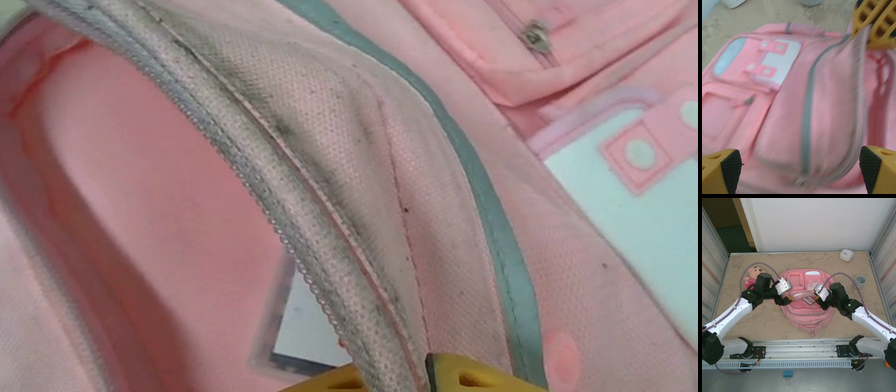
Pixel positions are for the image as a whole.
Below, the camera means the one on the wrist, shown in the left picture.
<question>I'm aiming for the white label at <311, 334>: left or right from here?</question>
<answer>left</answer>
<question>Depth estimate for the white label at <311, 334>, please.</question>
<answer>159 millimeters</answer>
